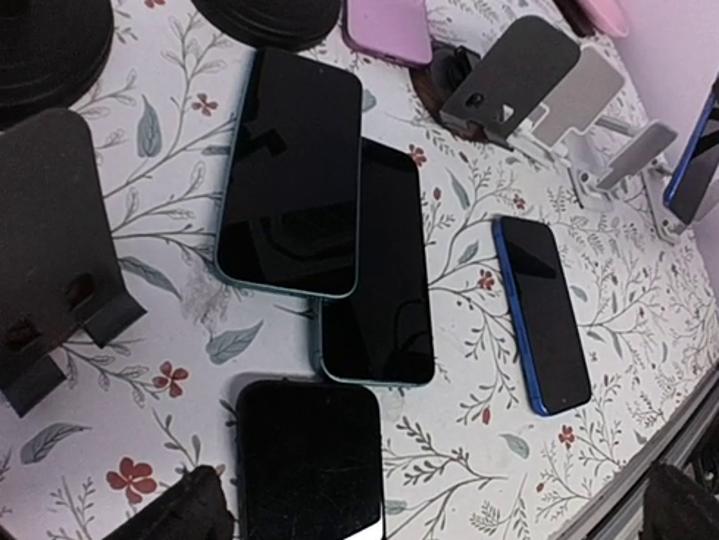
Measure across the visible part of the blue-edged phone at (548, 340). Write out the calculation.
Real size ≈ 14.4 cm
Opposite edges: (522, 220), (564, 409)
Size in the image = √((564 - 522)² + (409 - 220)²) = 194 px
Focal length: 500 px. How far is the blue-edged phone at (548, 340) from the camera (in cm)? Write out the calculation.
Distance = focal length × real size / size in the image = 500 × 14.4 / 194 = 37.1 cm
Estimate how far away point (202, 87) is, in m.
0.239
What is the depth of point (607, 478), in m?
0.359
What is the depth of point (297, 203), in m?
0.243
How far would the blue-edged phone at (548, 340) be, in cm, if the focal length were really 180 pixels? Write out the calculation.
Distance = focal length × real size / size in the image = 180 × 14.4 / 194 = 13.4 cm
